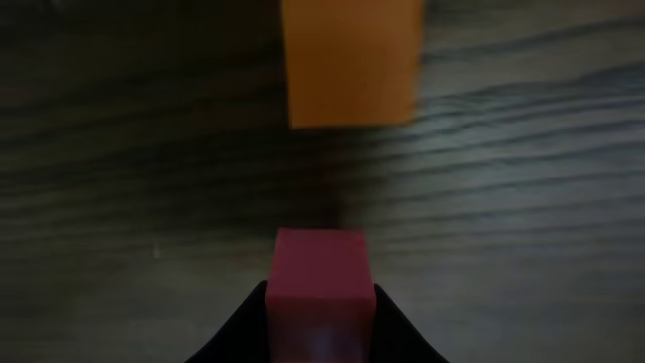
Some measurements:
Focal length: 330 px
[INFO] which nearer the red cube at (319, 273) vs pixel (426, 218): the red cube at (319, 273)
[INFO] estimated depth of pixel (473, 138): 10 cm
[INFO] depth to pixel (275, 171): 11 cm
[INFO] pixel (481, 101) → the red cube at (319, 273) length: 7 cm
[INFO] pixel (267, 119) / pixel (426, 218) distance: 6 cm
